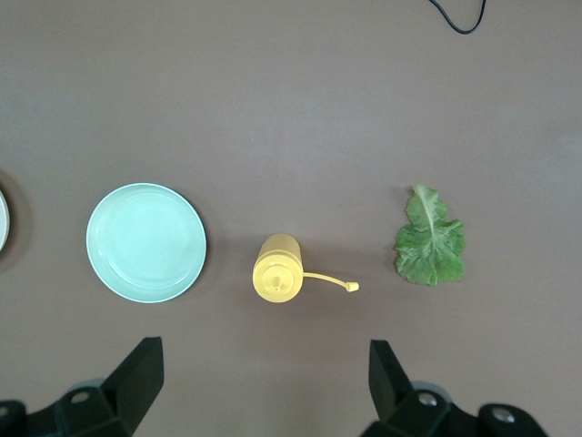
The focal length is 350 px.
1. So how far is the surface at (220, 215) from the lettuce at (429, 238)? (in mm)
345
2. The lettuce at (429, 238): more than 1000 millimetres from the lens or not?
nope
3. what is distance of the surface at (298, 297) to the camera
(in mm)
602
4. Distance from the surface at (468, 333) to the surface at (298, 297)? (in mm)
300
5. If I'm looking through this camera, how far away is the surface at (523, 370)? (in mm)
607
